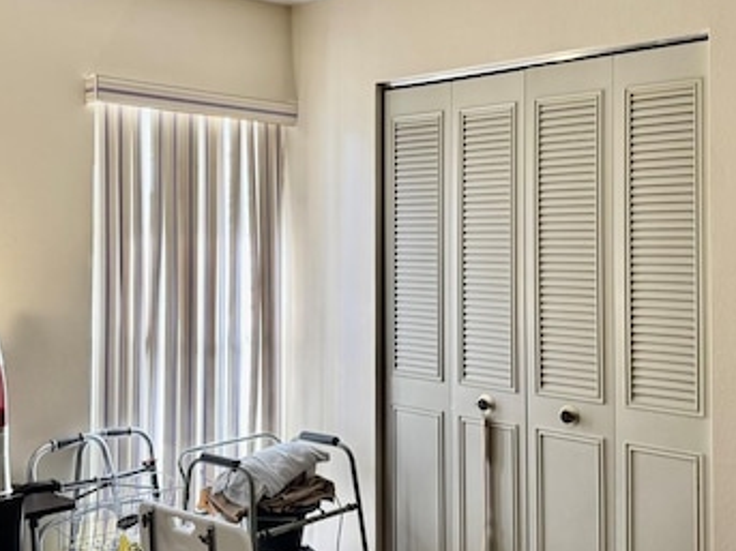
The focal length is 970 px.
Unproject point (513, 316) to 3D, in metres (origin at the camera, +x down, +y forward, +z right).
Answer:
(0.13, 3.29, 0.48)

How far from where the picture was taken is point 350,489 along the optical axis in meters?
3.74

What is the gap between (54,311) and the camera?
3.12 metres

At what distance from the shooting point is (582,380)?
3133 mm

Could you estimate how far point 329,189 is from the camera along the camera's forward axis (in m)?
3.76

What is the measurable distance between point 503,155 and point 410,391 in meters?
0.92

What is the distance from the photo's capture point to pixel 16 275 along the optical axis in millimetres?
3008

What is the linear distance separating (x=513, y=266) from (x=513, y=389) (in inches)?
15.9

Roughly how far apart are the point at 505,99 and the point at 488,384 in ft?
3.15

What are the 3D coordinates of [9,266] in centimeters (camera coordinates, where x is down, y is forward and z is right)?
(-3, 299, -113)

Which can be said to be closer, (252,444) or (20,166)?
(20,166)

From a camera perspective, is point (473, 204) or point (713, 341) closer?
point (713, 341)

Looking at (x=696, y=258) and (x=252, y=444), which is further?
(x=252, y=444)

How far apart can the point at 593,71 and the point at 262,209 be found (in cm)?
135

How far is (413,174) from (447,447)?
0.97 meters

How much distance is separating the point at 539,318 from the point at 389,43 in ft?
3.72

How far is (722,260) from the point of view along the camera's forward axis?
2.77 meters

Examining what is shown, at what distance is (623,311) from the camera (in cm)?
303

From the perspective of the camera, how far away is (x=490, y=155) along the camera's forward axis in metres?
3.33

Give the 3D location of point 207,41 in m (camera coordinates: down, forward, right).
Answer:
(-0.87, 3.55, -0.60)

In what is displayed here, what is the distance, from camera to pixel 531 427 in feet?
10.7
